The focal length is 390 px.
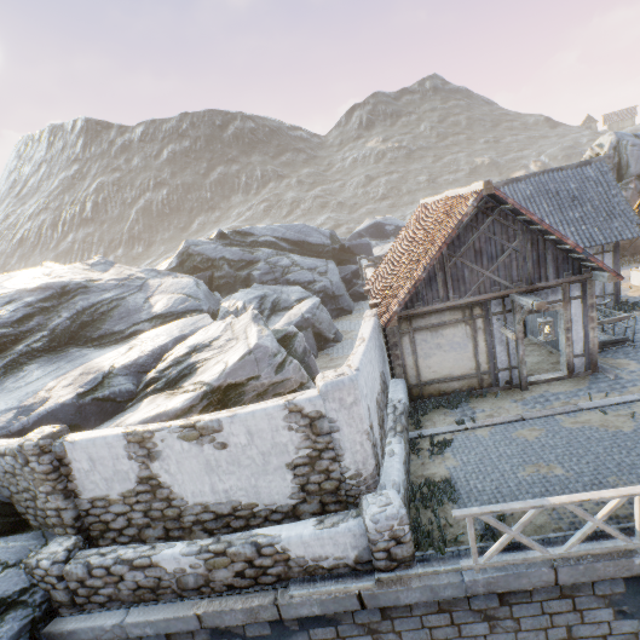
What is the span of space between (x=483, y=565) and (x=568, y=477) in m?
3.01

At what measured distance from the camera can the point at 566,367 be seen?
11424 mm

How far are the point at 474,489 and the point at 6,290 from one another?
67.9 ft

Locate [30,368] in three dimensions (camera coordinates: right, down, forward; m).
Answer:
(-10.65, 1.81, 14.19)

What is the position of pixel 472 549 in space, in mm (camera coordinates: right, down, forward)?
(2433, 3678, 6038)

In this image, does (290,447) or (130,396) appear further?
(130,396)

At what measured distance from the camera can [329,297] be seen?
85.3 feet

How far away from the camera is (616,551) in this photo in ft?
19.7

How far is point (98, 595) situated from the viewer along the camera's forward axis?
23.1 ft

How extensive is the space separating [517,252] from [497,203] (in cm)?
142

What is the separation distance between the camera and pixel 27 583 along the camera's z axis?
7.09 meters

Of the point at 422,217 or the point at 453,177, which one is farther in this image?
the point at 453,177

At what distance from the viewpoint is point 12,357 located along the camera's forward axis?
14.4 meters

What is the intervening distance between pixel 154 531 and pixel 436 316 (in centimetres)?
886

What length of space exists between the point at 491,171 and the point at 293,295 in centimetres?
7108

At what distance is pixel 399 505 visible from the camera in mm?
6391

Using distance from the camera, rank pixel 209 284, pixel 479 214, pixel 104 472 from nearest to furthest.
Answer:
pixel 104 472 → pixel 479 214 → pixel 209 284

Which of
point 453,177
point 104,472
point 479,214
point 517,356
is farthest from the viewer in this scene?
point 453,177

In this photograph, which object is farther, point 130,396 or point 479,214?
point 130,396

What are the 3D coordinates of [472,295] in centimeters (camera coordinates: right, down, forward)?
(426, -66, 1087)

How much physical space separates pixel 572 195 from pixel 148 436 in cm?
1761

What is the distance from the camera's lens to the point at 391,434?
905 centimetres

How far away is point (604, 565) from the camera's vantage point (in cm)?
590
